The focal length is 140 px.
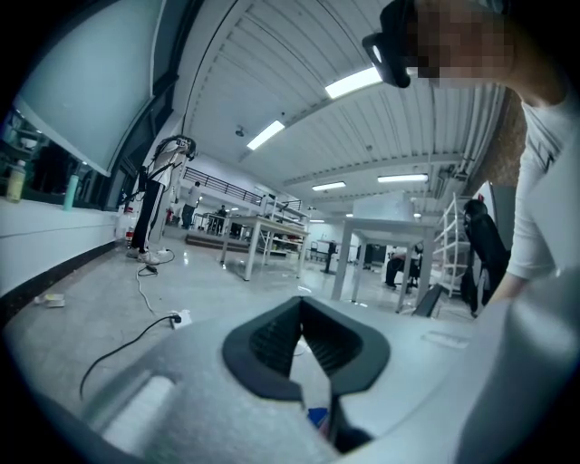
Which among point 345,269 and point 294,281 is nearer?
point 345,269

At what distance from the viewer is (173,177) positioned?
186.3cm

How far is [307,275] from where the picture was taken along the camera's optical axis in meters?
2.306

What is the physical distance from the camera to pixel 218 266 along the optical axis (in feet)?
5.424

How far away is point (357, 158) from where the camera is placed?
287.2 cm

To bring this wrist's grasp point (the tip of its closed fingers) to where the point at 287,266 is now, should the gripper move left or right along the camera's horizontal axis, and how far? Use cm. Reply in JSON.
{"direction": "left", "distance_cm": 18.5}

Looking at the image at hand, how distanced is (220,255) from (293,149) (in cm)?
291.5

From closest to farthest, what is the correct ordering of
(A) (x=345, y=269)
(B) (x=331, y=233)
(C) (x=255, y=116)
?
(A) (x=345, y=269), (C) (x=255, y=116), (B) (x=331, y=233)

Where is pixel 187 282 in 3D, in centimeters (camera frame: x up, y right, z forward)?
(-44.4, -93.3, 94.8)

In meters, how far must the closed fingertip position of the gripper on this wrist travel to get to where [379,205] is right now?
1.021

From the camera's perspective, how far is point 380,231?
72.6cm

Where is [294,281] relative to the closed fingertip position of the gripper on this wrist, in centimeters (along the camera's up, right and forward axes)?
(-64.9, -2.3, 170.9)

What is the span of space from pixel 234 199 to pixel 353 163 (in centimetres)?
421.2

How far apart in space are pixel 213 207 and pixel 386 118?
6.310 metres

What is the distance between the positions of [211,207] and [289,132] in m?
4.564

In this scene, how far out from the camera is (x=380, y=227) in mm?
724

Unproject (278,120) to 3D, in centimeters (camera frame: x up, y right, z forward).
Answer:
(182.8, -29.1, 190.6)

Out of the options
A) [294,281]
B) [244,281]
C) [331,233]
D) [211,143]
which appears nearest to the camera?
[244,281]

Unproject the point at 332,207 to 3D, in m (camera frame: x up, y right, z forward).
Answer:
(0.845, 1.339, 4.952)

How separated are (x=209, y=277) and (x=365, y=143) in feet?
11.307

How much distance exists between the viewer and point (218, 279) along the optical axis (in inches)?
48.71

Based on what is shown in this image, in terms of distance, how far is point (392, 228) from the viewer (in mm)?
681

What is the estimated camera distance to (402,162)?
2354 millimetres

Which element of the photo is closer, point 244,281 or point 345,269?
point 345,269

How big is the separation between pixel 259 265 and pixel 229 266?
0.675m

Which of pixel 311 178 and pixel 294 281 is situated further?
pixel 311 178

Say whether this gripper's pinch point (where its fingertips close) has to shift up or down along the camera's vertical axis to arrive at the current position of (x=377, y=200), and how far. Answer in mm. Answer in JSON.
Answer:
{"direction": "up", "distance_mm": 278}
